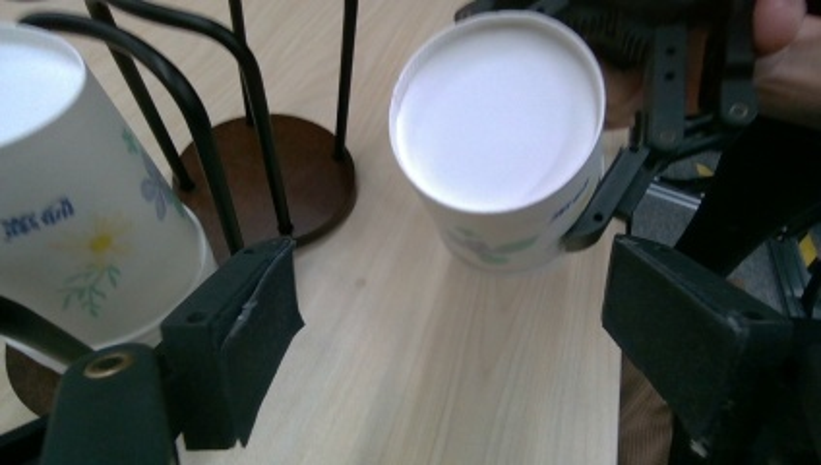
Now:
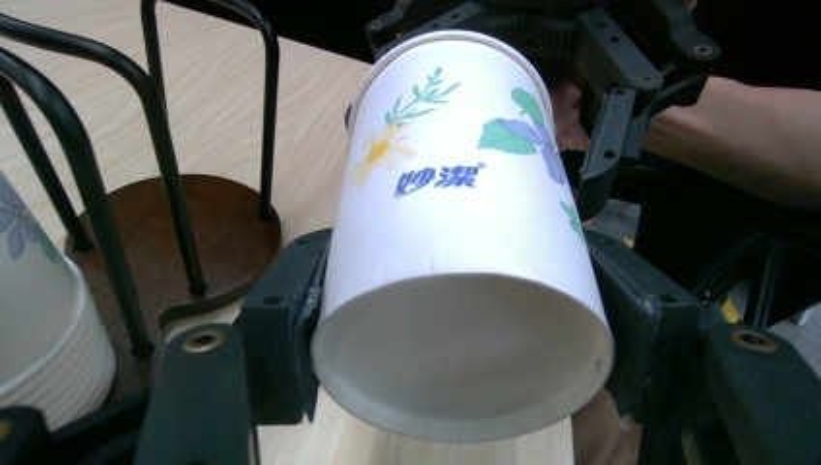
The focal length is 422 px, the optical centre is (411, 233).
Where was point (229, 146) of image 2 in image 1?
[300, 80]
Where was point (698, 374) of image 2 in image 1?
on the gripper
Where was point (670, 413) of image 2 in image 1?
on the gripper
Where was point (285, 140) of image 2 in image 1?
[353, 72]
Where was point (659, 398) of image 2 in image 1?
on the gripper
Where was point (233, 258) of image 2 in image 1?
[314, 199]
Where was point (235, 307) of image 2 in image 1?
[318, 243]
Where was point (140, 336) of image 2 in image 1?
hidden
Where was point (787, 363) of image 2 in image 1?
on the gripper
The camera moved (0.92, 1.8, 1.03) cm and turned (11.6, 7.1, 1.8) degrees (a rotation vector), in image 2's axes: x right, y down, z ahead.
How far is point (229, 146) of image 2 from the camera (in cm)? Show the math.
Same point in image 1: (300, 80)
Lens distortion: small
Corrected for the turn = (300, 80) rotated by (-11.6, -7.1, -1.8) degrees = (246, 171)
Disparity in y = 171 - 146 = 25 px
Pixels from centre = 171 - 233 = -62 px
Depth = (focal length * move down - pixels from centre * move ahead) / disparity = (422 * 1.8 - (-62) * 1.03) / 25 = (759.6 - (-63.86)) / 25 = 823.46 / 25 = 32.9 cm
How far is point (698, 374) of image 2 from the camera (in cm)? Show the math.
Same point in image 1: it moves with the camera, so can't triangulate
Depth by eye: about 6.3 cm
